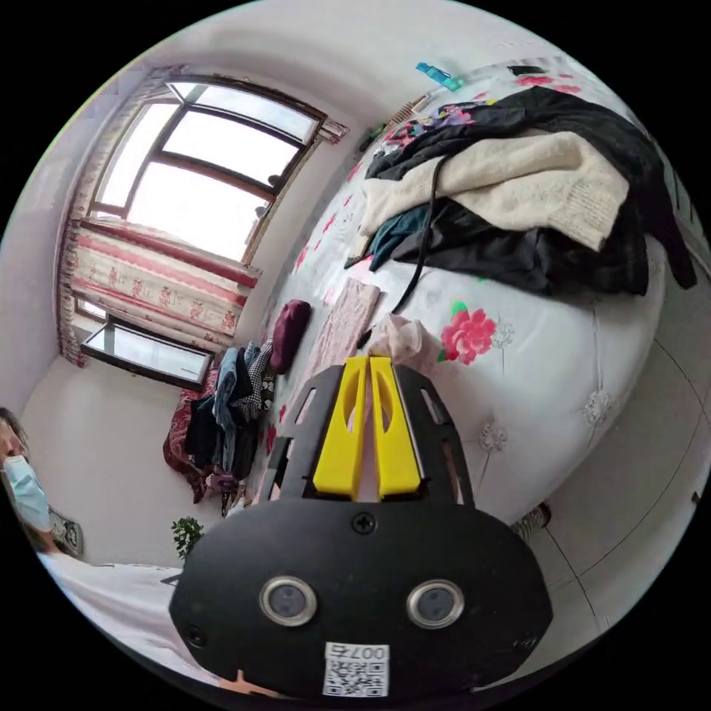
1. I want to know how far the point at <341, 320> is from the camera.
approximately 0.56m
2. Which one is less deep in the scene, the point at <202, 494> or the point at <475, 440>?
the point at <475, 440>
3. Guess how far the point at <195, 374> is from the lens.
approximately 1.69m
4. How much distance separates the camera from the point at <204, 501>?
approximately 1.22m
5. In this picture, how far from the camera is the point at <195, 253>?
approximately 1.24m
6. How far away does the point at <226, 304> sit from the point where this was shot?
approximately 1.60m
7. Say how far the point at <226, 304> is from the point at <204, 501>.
approximately 1.73m
